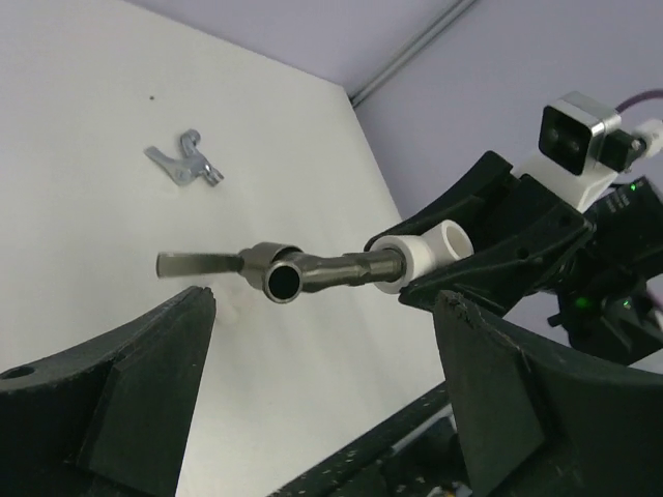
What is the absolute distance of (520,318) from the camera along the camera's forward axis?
2.640ft

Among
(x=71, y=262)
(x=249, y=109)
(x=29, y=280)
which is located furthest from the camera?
(x=249, y=109)

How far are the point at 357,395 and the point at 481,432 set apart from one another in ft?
1.639

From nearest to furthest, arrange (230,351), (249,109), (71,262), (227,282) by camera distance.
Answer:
(71,262) < (230,351) < (227,282) < (249,109)

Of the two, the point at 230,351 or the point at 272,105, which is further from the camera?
the point at 272,105

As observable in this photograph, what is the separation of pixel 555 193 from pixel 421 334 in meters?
0.522

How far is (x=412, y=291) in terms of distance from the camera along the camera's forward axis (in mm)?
241

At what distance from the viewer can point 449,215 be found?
11.28 inches

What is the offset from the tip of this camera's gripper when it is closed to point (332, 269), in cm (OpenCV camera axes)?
(0.3, -0.8, 6.1)

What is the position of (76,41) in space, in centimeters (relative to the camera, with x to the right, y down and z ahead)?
(-32.0, -26.1, 50.2)

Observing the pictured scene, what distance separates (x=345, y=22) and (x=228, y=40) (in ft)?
0.770

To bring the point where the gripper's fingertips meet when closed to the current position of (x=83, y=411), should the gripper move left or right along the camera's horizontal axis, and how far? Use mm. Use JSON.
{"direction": "left", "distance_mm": 41}

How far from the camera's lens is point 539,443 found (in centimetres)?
7.6

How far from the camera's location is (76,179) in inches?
16.86

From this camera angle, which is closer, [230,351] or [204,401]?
[204,401]

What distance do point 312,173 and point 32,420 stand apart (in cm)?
69.6

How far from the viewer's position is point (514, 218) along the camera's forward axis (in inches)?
11.06

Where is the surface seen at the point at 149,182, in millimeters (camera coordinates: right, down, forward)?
(-221, -82, 489)

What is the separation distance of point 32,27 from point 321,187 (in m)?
0.448

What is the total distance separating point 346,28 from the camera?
0.813 metres

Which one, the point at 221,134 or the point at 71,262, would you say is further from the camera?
the point at 221,134

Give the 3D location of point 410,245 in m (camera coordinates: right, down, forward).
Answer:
(0.047, -0.003, 0.246)

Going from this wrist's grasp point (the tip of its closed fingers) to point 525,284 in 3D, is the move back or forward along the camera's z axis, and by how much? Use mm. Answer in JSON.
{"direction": "forward", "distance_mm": 110}

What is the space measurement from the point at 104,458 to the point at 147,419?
0.019 metres

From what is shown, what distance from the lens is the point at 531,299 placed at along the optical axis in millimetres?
789

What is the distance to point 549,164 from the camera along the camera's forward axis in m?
0.274

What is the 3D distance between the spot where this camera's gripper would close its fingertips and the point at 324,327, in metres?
0.450
